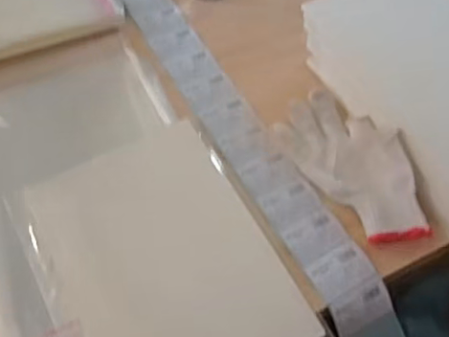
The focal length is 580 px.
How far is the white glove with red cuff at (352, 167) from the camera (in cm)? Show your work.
Opposite edges: (297, 102), (428, 236)
True size ≈ 19.2 cm
Apparent size = √((428 - 297)² + (236 - 102)²) = 187 px
Distance = focal length × true size / apparent size = 580 × 19.2 / 187 = 59.6 cm
